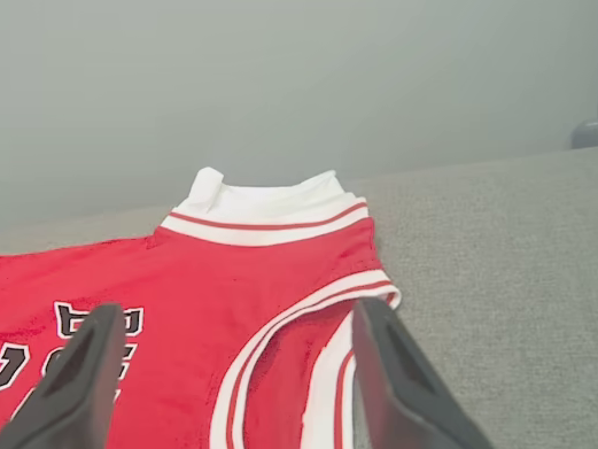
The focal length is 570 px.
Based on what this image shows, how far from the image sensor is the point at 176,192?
79.0 centimetres

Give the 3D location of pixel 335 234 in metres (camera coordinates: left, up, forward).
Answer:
(-0.021, -0.006, 0.349)

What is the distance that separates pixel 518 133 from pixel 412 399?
64.2cm

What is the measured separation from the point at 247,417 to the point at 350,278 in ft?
0.30

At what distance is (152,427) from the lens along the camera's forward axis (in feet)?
0.85

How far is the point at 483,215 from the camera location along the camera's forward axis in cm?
36.1

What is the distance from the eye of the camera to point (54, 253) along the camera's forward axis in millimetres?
434

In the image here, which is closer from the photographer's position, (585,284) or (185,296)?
(585,284)

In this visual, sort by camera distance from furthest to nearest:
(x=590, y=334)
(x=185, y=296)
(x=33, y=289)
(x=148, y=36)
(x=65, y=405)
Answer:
(x=148, y=36) → (x=33, y=289) → (x=185, y=296) → (x=590, y=334) → (x=65, y=405)

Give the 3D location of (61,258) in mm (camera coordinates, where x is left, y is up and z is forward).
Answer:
(184, -27, 421)

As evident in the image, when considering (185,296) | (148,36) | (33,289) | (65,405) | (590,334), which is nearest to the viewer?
(65,405)

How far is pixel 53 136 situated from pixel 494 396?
699 mm

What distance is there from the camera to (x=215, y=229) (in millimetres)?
382

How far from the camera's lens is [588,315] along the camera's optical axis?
277 mm

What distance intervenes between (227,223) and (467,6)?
1.245ft

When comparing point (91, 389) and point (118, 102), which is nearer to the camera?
point (91, 389)

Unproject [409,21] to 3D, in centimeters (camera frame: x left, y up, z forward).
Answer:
(-11.4, 21.4, 61.4)

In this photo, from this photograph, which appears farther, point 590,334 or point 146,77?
point 146,77

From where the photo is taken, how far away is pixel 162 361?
0.30m

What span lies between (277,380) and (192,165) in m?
0.53

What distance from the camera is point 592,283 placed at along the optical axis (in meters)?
0.29

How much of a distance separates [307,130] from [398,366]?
2.068 ft

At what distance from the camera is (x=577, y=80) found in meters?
0.63
